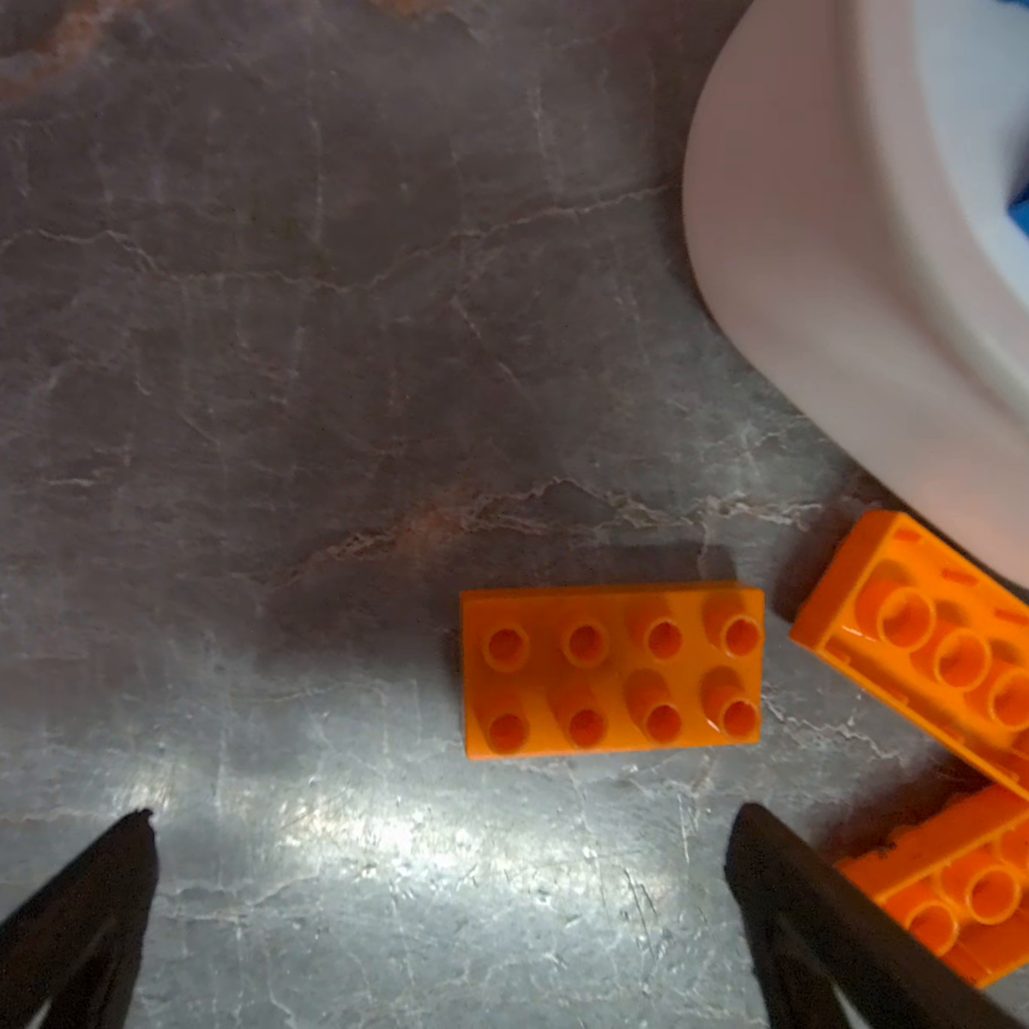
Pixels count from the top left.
object width the orange brick at x=600, y=666:
3 cm.
approx. length of the orange brick at x=600, y=666:
6 cm.
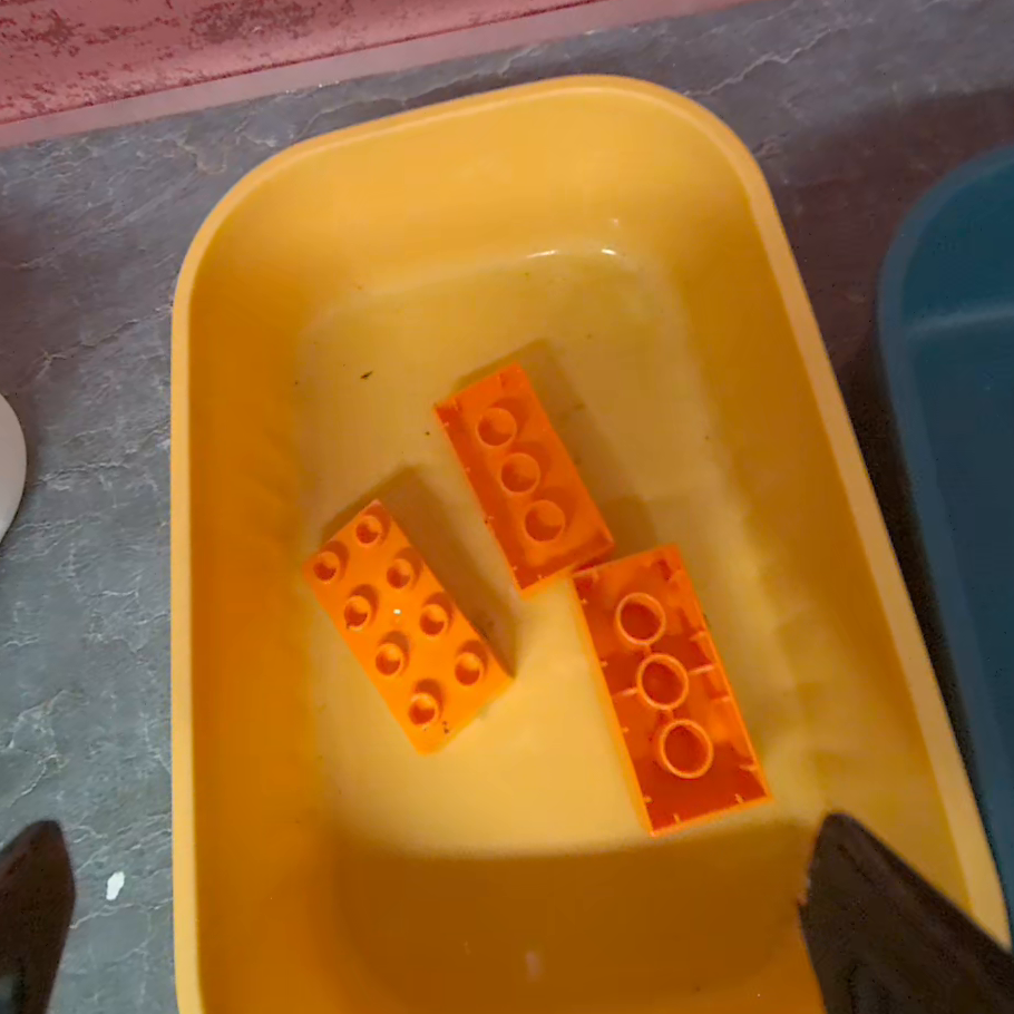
object width the studs-up brick at x=429, y=662:
3 cm.
approx. length of the studs-up brick at x=429, y=662:
6 cm.
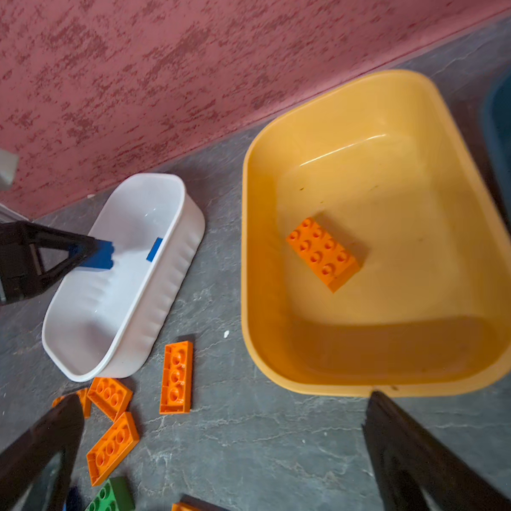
approx. length of the yellow tub at x=362, y=162:
25 cm.
